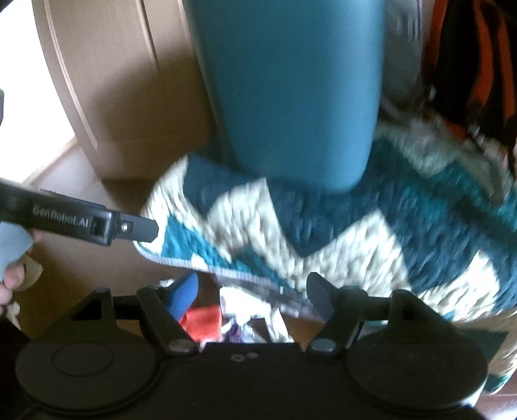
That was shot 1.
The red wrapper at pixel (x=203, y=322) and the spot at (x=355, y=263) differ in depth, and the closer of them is the spot at (x=355, y=263).
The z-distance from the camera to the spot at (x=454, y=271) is 182 mm.
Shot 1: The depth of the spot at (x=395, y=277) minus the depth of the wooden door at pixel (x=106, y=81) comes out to -454 mm.
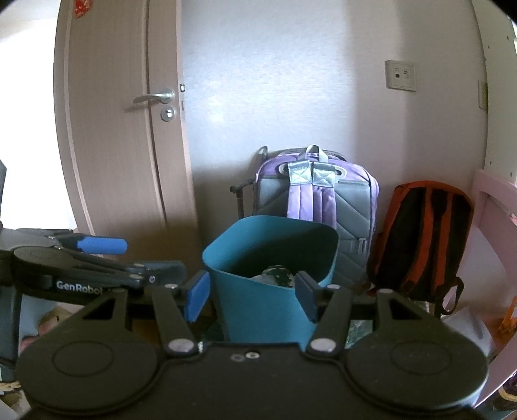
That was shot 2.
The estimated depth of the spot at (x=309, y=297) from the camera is 102 mm.
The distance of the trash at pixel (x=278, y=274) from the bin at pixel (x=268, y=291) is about 185 mm.
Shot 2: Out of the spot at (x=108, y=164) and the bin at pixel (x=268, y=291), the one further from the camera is the spot at (x=108, y=164).
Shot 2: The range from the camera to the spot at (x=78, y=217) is 1002 mm.
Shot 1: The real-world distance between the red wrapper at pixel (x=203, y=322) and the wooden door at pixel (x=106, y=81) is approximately 900 mm.
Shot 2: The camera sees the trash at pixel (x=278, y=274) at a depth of 510 mm.
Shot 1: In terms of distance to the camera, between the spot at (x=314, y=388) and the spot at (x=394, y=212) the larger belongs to the spot at (x=394, y=212).
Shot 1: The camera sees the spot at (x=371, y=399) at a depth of 35 mm.
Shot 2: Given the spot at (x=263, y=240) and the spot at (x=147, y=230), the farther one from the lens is the spot at (x=147, y=230).
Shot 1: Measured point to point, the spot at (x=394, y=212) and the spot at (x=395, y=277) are 72 mm apart.
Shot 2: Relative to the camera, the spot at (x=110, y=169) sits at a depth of 856 mm.
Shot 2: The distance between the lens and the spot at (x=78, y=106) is 748 mm.
